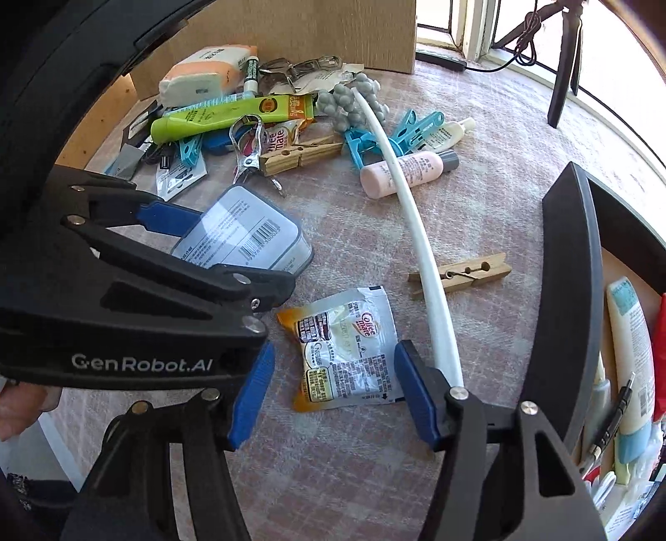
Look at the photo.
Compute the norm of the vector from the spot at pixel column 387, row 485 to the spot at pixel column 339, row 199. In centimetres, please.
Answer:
17
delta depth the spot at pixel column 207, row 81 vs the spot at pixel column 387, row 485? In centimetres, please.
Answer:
8
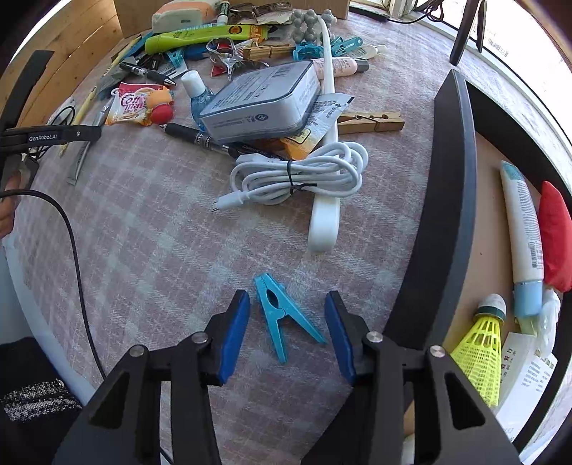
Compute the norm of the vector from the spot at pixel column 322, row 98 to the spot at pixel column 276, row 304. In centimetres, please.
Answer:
13
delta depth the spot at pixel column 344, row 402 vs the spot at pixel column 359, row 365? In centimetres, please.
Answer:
5
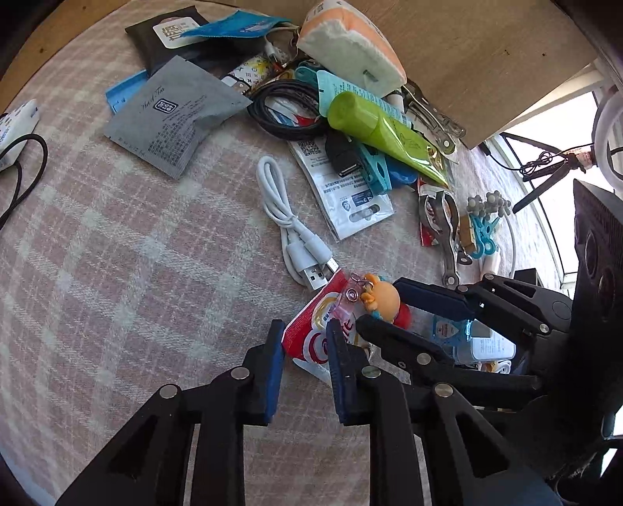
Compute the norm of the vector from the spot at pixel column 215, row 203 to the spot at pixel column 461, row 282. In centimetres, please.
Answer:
22
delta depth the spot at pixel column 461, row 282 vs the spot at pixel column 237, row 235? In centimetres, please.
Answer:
7
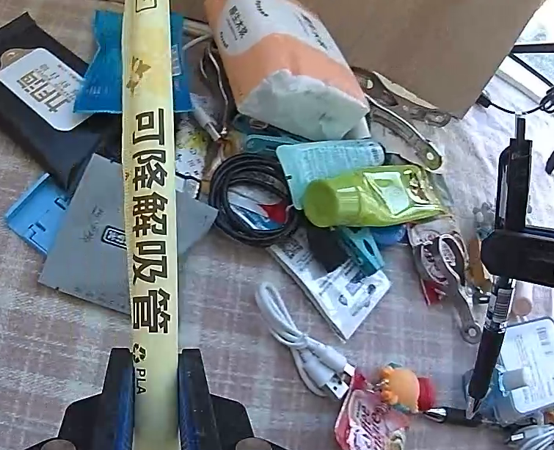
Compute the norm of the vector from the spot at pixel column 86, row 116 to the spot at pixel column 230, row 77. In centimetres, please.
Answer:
9
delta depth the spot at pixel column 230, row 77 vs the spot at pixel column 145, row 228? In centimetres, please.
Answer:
14
